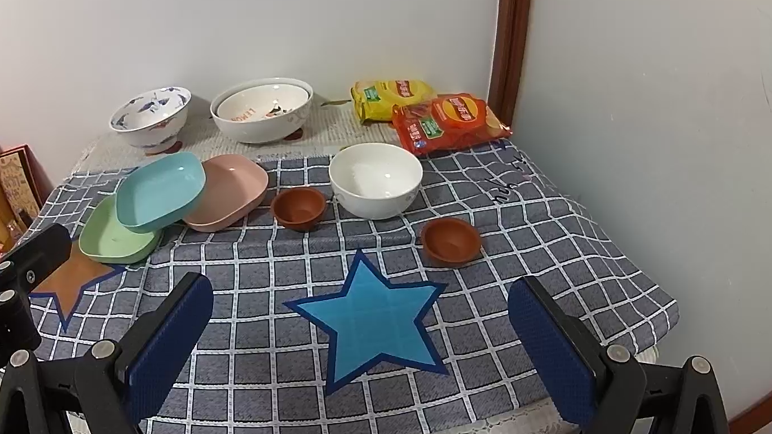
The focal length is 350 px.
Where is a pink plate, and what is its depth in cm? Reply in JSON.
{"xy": [233, 190], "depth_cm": 49.9}
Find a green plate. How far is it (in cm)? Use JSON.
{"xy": [118, 236], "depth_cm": 41.7}
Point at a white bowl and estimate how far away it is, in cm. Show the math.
Location: (376, 180)
Opposite edges: (330, 181), (422, 181)
Span in pixels = 422 − 330 = 92 px
Physical span ≈ 12.0 cm
Depth = focal length × physical span ÷ span in pixels = 350 × 12.0 ÷ 92 = 45.7 cm
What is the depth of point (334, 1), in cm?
63.4
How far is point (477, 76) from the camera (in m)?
0.782
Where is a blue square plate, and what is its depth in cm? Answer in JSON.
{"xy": [162, 190], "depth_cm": 45.4}
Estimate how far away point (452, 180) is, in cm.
51.3
